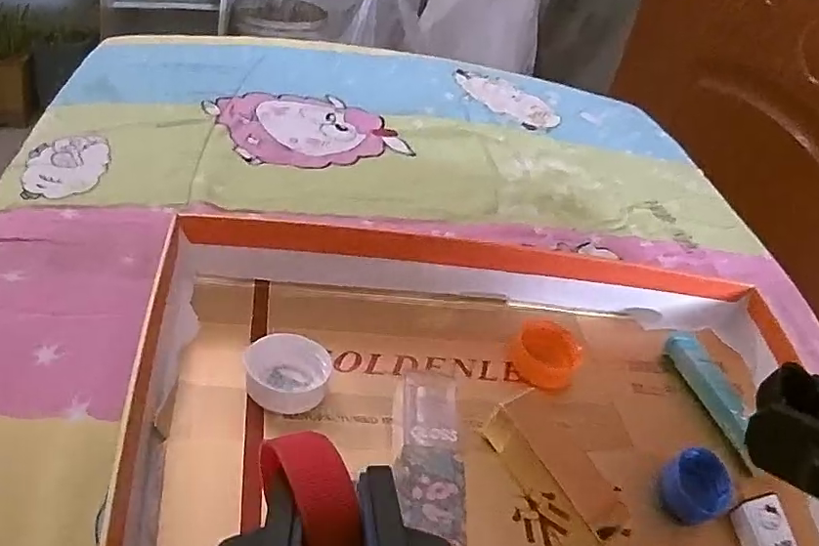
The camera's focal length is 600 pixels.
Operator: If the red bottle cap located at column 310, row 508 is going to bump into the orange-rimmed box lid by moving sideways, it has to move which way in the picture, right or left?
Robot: right
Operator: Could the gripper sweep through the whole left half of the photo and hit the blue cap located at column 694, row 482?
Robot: no
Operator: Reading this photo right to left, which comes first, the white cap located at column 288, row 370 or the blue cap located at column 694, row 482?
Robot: the blue cap
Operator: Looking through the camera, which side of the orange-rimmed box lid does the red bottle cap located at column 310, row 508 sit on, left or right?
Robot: left
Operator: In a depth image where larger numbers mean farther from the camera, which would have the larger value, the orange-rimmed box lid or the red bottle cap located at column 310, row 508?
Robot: the orange-rimmed box lid
